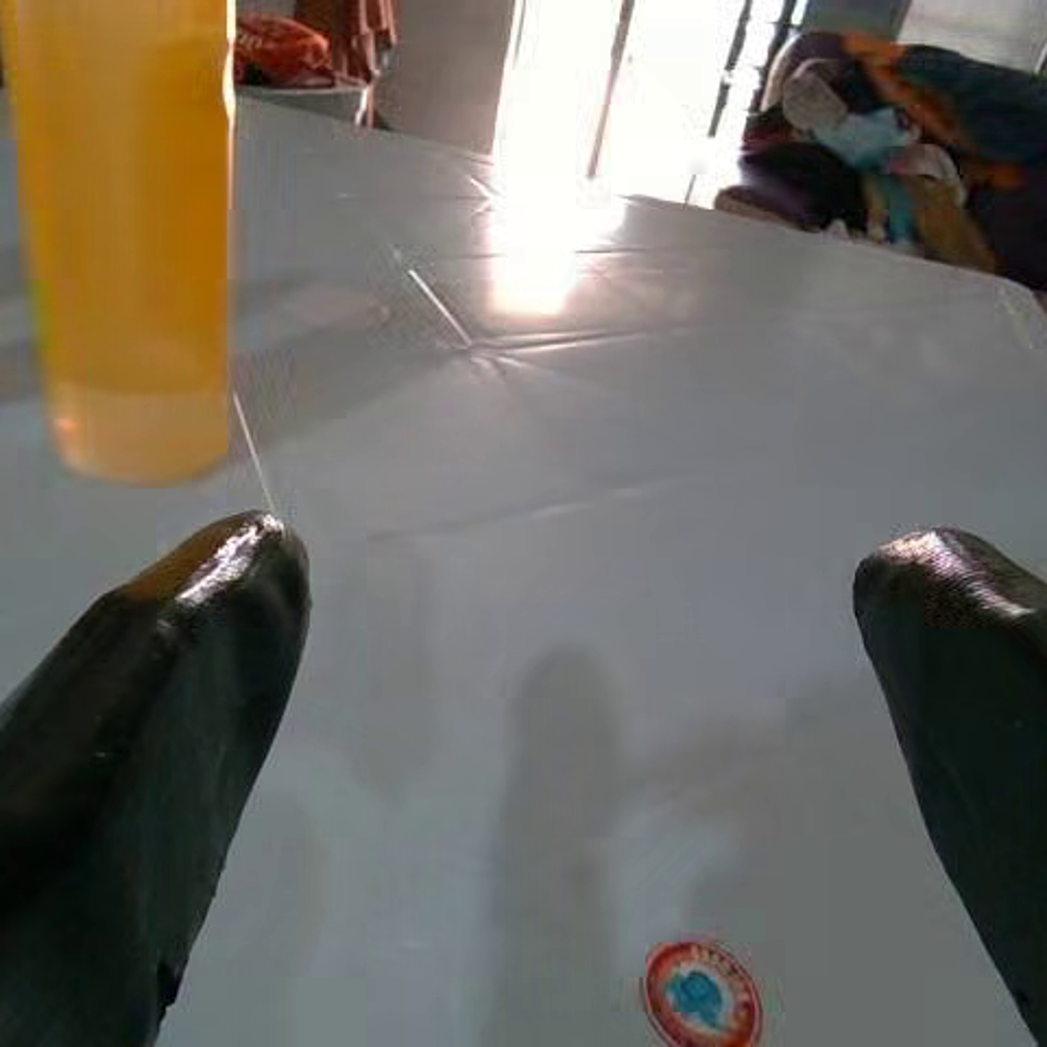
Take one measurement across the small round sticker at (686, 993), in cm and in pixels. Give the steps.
Real size ≈ 2.1 cm
Opposite edges: (644, 993), (757, 993)
Apparent size = 757 − 644 = 113 px
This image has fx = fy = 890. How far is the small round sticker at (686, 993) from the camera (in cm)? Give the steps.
Distance = focal length × real size ÷ apparent size = 890 × 2.1 ÷ 113 = 16.5 cm
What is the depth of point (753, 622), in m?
0.252
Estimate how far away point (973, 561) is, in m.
0.088
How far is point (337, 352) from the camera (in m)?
0.364
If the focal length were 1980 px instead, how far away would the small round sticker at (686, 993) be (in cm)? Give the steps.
Distance = focal length × real size ÷ apparent size = 1980 × 2.1 ÷ 113 = 36.8 cm
